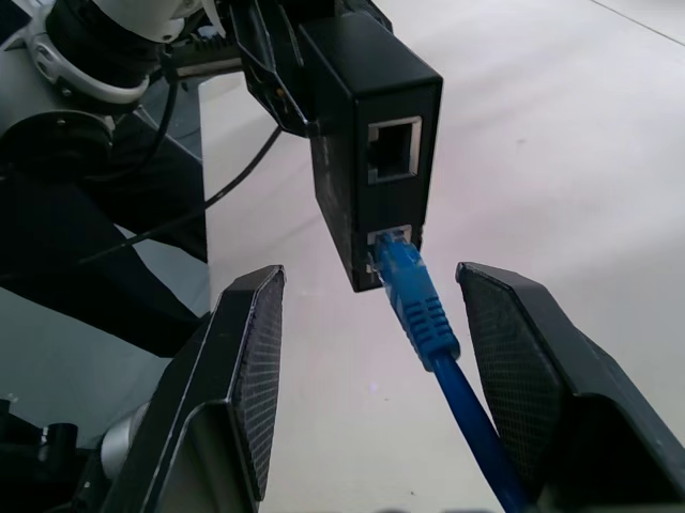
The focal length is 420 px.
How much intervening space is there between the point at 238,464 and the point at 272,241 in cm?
24.0

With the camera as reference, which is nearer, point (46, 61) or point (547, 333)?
point (547, 333)

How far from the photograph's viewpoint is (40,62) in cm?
21.9

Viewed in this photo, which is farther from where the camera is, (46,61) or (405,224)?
(46,61)

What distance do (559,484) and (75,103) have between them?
27.3 centimetres

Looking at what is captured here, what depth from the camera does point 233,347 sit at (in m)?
0.066

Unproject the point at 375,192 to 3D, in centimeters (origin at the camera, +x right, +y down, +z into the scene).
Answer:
(0.9, -1.5, 9.8)

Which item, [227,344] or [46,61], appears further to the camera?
[46,61]

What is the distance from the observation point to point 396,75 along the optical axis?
86 mm

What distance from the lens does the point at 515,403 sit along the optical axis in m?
0.073

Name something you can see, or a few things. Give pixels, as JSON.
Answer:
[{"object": "blue Ethernet cable", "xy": [428, 322]}]

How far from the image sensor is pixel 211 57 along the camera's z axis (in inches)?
6.53

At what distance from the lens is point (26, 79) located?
0.732 feet

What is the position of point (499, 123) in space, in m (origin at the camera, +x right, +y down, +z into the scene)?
(0.124, -0.102, 0.322)

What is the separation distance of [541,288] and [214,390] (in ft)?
0.196

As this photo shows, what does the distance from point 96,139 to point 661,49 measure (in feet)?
1.298

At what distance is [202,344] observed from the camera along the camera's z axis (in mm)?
67

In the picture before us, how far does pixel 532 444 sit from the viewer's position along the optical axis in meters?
0.066
